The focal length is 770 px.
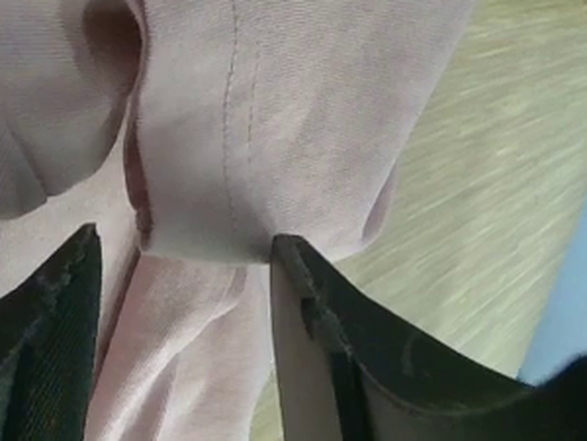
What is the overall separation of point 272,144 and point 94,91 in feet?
0.135

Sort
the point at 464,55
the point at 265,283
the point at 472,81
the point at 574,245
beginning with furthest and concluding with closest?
the point at 574,245 > the point at 472,81 > the point at 464,55 > the point at 265,283

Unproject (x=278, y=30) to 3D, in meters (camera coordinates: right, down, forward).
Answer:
(-0.003, -0.038, 0.153)

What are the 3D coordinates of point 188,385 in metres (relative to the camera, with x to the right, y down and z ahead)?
(-0.031, 0.048, 0.227)

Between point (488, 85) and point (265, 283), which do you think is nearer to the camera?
point (265, 283)

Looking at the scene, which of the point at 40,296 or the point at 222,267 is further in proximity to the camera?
the point at 222,267

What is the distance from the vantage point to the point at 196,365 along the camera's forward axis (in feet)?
0.734

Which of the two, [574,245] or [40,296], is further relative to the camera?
[574,245]

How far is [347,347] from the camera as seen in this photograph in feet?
0.300

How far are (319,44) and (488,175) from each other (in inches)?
10.14

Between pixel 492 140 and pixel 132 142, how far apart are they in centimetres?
27.5

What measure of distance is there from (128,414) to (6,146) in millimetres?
99

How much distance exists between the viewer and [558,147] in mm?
492

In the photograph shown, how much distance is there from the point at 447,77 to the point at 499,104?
0.247 ft

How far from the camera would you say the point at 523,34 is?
1.176 feet

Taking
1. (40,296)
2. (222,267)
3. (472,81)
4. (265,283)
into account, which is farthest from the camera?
(472,81)

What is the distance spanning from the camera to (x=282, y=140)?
6.36 inches

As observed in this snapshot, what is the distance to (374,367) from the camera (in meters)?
0.085

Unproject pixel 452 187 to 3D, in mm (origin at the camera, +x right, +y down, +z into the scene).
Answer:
(73, -16, 366)

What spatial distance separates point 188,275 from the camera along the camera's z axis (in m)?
0.190

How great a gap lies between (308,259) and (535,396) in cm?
8.6

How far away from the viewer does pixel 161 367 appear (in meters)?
0.198

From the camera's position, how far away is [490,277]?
0.490 metres
